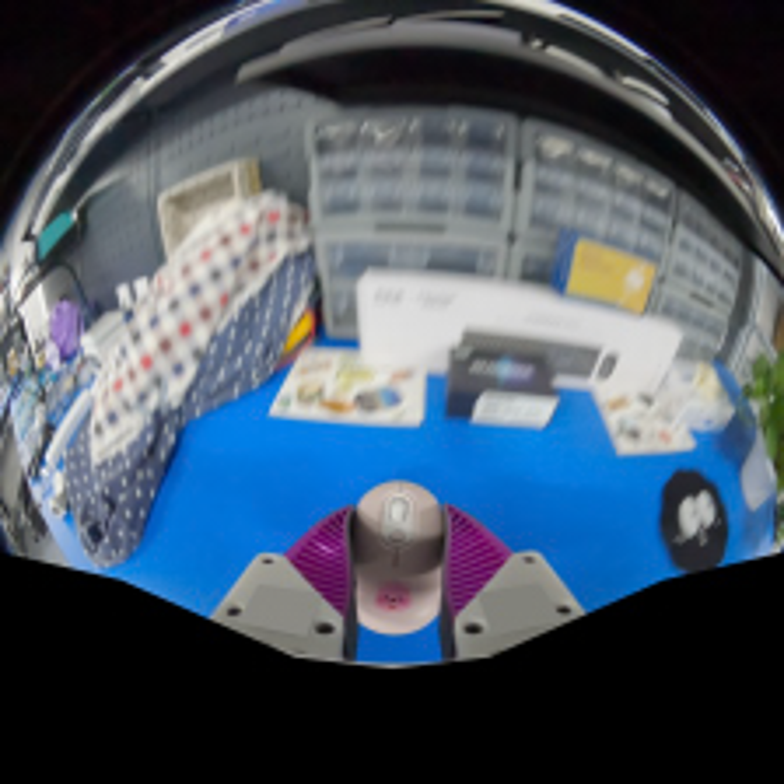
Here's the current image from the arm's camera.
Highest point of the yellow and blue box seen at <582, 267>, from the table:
22.8 cm.
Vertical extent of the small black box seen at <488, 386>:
5.6 cm.
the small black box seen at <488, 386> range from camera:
36.2 cm.
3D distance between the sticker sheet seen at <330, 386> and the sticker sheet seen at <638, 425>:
49.1 cm.
